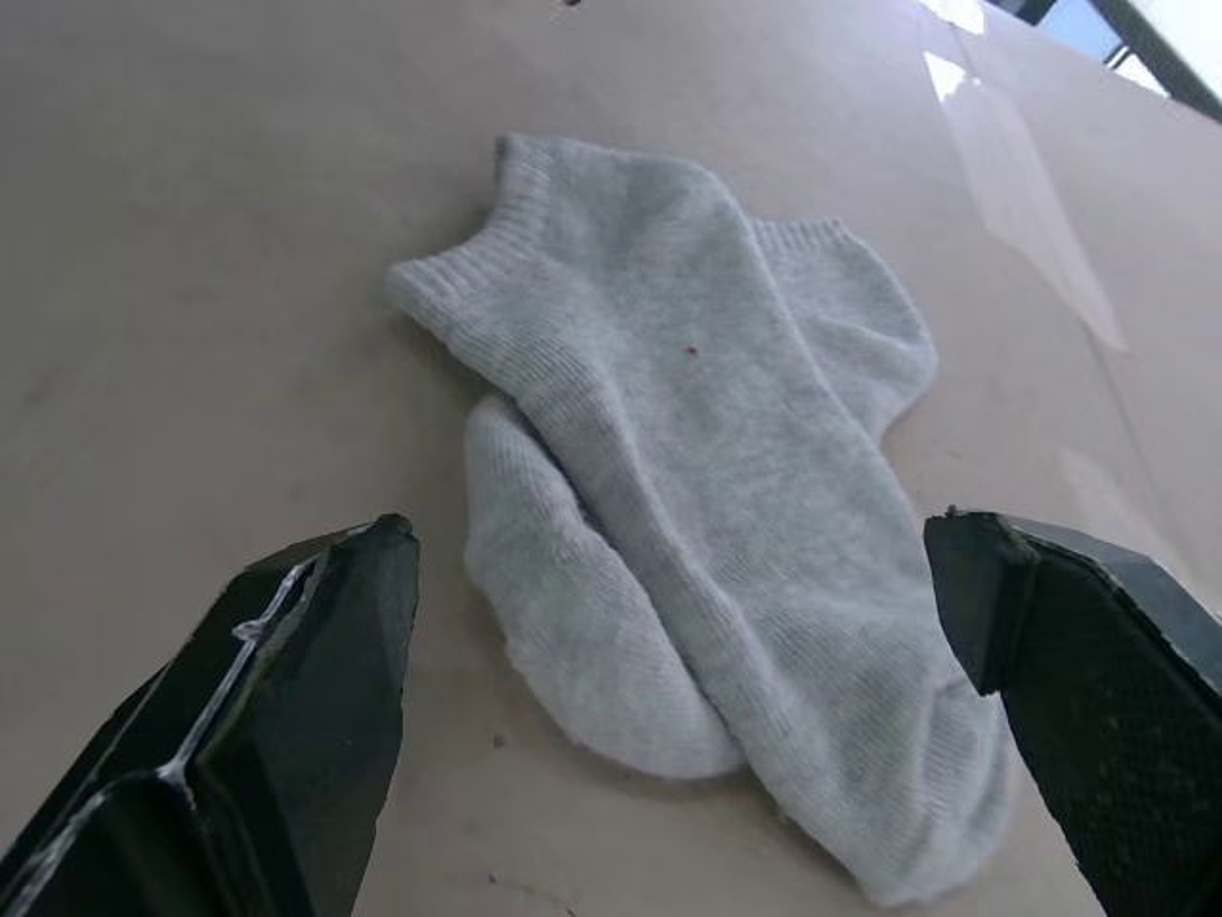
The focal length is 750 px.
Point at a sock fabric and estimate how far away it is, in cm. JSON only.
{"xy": [697, 558], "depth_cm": 14.1}
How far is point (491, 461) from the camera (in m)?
0.128
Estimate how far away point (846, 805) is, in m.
0.127
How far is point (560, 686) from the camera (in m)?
0.117
